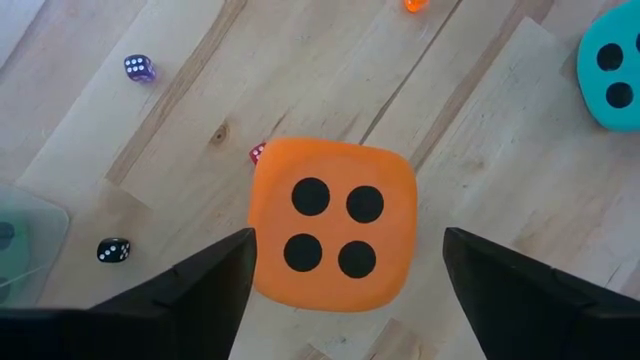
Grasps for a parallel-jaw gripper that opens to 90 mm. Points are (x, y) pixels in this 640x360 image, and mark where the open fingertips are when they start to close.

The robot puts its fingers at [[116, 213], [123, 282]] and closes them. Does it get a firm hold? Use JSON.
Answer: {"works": true}

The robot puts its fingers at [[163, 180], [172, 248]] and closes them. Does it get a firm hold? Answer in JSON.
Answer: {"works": false, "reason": "misses"}

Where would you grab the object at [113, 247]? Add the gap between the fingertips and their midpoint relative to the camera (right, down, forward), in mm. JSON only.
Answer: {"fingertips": [[89, 246], [146, 250]], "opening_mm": 37, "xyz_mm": [-137, 44, 214]}

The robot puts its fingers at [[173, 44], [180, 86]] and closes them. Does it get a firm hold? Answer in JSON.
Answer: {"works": false, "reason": "misses"}

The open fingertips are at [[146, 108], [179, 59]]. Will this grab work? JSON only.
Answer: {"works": false, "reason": "slips"}

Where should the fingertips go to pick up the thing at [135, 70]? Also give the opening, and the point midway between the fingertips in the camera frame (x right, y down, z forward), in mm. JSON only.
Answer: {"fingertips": [[126, 94], [160, 46]], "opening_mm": 40, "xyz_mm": [-119, -75, 214]}

